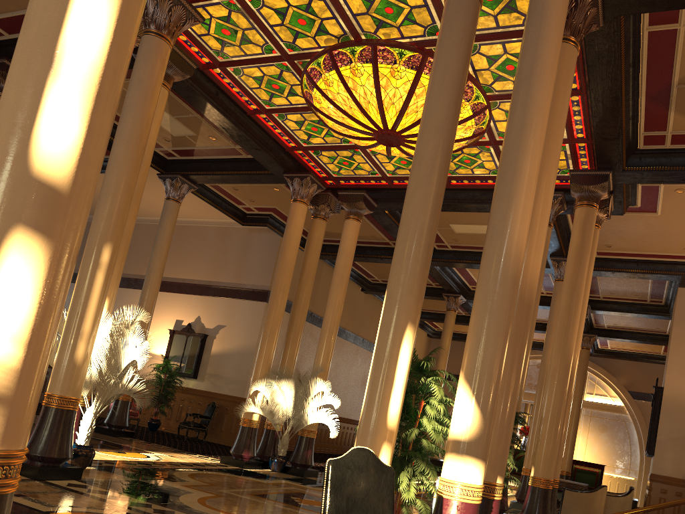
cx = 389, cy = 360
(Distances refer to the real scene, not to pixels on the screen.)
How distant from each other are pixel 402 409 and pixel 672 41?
17.5ft

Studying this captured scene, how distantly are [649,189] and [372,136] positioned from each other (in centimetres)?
507

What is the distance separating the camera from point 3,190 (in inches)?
74.9

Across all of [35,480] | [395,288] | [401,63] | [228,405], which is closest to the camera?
[395,288]

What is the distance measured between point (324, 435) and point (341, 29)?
14.3m

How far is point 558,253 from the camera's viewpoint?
13.4 meters

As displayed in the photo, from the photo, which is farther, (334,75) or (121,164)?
(334,75)

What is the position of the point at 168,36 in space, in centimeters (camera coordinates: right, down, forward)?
(-274, -396, 712)

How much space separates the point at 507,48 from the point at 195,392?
1227 centimetres

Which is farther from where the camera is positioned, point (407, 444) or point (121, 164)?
point (121, 164)

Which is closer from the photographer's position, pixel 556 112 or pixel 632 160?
pixel 556 112

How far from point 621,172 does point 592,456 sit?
1765cm

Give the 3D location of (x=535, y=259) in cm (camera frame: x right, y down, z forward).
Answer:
(140, -97, 560)

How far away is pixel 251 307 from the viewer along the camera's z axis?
16133mm

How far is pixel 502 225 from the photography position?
4.84 m

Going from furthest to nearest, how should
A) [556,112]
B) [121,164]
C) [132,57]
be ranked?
1. [132,57]
2. [121,164]
3. [556,112]

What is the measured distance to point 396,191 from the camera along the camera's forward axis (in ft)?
40.1

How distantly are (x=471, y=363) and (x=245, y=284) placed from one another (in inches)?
502

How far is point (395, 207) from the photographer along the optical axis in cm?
1250

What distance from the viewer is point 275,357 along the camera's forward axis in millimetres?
16767

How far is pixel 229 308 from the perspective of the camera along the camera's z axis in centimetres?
1644

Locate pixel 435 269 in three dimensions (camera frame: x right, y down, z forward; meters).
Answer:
(1.30, -2.60, 16.58)

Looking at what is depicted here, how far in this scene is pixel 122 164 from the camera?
6.84 meters
